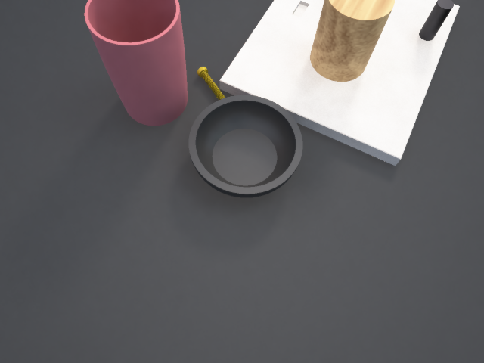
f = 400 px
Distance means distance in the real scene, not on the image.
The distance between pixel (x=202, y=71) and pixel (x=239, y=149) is 2.7 inches.
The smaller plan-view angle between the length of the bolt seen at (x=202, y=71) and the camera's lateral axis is 58 degrees.
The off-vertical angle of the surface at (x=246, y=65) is 90 degrees.
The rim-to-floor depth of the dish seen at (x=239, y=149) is 0.7 inches.
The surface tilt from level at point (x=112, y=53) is 90 degrees.
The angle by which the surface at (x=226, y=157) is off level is 0 degrees.
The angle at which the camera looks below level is 65 degrees.
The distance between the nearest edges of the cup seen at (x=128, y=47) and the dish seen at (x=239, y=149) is 0.8 inches.
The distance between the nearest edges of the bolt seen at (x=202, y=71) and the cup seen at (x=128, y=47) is 0.5 inches.
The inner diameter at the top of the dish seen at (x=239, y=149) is 2.5 inches.
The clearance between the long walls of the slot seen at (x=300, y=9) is 0.3 inches.
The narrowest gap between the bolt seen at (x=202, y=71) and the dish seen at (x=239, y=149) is 0.4 inches.
